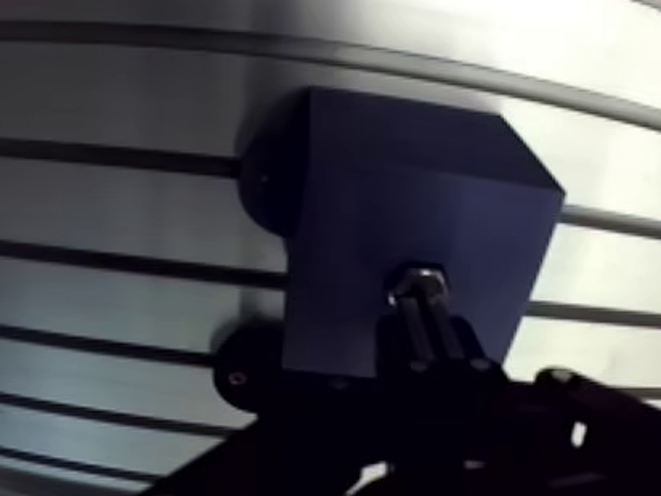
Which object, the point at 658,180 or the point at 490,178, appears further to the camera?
the point at 658,180

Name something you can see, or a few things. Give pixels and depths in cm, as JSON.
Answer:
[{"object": "dark blue block", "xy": [405, 196], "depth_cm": 16.8}]

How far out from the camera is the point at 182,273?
264mm

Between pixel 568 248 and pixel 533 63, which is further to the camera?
pixel 568 248

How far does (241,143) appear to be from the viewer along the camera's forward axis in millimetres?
232

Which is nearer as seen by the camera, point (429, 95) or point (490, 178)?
point (490, 178)

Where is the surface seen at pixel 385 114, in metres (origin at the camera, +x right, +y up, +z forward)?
(0.018, 0.044, 0.201)

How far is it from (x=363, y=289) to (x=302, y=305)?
19 mm

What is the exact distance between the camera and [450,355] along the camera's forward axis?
0.471ft

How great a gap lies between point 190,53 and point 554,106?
140 millimetres

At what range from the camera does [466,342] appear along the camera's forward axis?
6.08 inches

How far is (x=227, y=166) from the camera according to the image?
9.50 inches

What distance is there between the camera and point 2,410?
0.999 ft

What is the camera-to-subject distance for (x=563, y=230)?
0.837 ft

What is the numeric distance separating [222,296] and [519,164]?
0.14 metres

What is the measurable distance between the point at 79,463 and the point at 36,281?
136 millimetres

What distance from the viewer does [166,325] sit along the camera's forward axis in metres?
0.28

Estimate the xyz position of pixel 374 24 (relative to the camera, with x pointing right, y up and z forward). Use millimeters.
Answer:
(16, 80, 210)
